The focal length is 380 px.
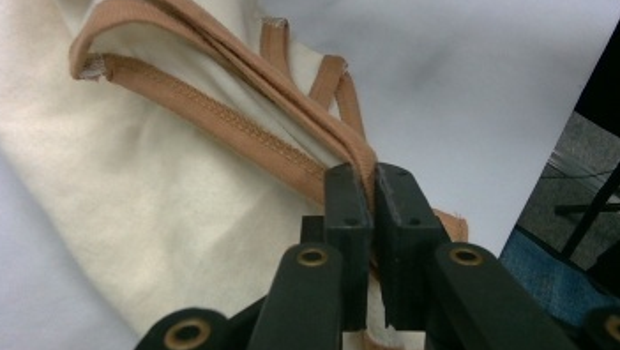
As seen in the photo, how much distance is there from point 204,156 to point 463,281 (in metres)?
0.107

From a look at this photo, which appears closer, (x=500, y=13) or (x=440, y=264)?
(x=440, y=264)

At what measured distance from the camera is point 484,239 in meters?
0.168

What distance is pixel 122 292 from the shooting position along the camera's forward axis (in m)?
0.113

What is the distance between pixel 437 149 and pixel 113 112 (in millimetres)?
148

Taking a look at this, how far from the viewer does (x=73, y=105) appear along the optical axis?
0.520ft

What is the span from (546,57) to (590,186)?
3.348 ft

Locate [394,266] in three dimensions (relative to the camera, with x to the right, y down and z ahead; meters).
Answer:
(0.018, 0.019, 0.079)

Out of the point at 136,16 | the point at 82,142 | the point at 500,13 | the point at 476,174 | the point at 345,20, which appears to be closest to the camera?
the point at 136,16

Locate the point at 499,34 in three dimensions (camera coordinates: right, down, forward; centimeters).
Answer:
(13.2, -9.8, 25.8)

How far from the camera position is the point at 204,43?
13.1 cm

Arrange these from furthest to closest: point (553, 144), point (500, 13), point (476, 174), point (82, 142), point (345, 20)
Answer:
point (500, 13) → point (345, 20) → point (553, 144) → point (476, 174) → point (82, 142)

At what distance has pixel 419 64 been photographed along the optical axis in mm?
225

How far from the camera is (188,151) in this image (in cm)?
14.6

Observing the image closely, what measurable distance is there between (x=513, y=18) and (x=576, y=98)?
7.9cm

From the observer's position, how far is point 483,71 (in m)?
0.233

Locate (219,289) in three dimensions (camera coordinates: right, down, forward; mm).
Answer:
(-27, 35, 119)

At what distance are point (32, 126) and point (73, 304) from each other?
6.7 centimetres

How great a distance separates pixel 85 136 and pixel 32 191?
2.7cm

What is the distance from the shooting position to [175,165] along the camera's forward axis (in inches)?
5.65

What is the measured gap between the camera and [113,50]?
143mm

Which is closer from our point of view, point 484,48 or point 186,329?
point 186,329

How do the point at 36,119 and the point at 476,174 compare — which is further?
the point at 476,174
